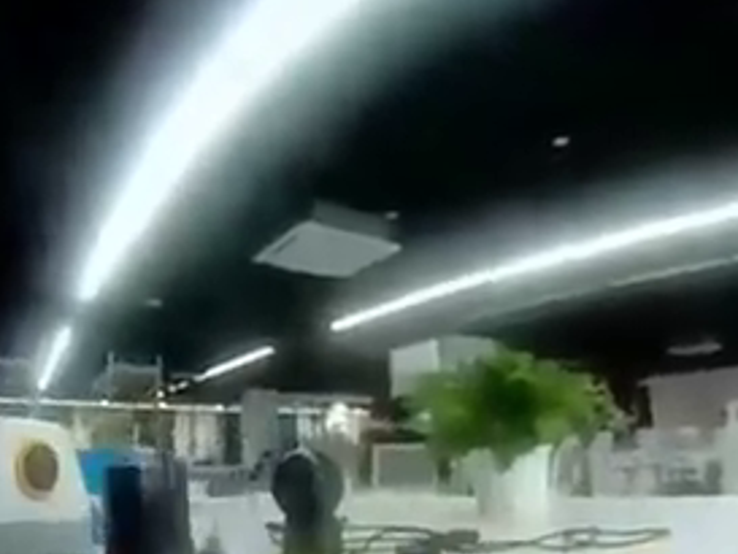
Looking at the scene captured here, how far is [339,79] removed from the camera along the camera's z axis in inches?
110.25

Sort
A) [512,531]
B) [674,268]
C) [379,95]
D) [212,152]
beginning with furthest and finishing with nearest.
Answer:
[674,268], [212,152], [379,95], [512,531]

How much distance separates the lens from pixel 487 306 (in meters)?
4.905

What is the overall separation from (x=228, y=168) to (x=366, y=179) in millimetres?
893

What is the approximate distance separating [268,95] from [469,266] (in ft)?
7.838

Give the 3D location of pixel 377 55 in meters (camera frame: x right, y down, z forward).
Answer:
(-0.026, -1.061, 2.627)

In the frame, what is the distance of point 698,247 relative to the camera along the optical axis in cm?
392.2

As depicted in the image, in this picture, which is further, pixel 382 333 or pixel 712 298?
pixel 382 333

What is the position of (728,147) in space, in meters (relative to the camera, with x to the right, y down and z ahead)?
(2.040, -0.869, 2.860)

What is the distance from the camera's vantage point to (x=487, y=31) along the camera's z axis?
241.5 centimetres

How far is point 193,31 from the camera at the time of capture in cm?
235.8

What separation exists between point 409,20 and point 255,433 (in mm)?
4204

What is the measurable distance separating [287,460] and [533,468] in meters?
0.477

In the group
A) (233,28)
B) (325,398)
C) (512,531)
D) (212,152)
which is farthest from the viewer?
(325,398)

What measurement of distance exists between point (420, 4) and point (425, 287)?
9.513 feet

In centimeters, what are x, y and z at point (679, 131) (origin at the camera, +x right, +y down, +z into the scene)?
(167.8, -90.2, 283.8)

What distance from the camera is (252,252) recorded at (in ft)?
15.022

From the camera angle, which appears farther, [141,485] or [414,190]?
[414,190]

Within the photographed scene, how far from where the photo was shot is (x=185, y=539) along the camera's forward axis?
0.186 metres

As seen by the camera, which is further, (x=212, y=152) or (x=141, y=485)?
(x=212, y=152)

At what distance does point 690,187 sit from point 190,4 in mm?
3174

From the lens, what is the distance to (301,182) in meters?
3.691

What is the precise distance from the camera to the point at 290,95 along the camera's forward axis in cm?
292.1
